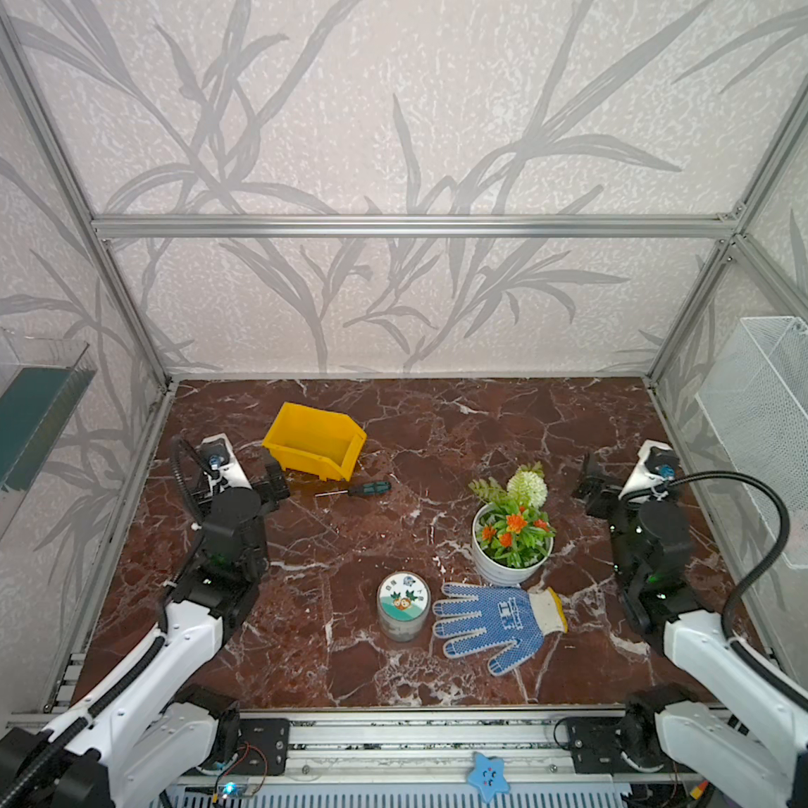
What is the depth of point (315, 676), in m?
0.820
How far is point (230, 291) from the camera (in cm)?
109.2
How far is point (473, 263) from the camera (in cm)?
105.3
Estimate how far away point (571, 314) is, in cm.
115.7
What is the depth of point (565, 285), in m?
1.094
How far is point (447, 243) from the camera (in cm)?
102.0
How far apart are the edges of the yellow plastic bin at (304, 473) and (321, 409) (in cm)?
14.1
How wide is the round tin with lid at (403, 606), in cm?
8.4
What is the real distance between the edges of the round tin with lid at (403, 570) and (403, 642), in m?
0.110
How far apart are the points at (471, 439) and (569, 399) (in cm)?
26.9
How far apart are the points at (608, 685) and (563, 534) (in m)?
0.260
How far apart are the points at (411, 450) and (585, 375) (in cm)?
49.5
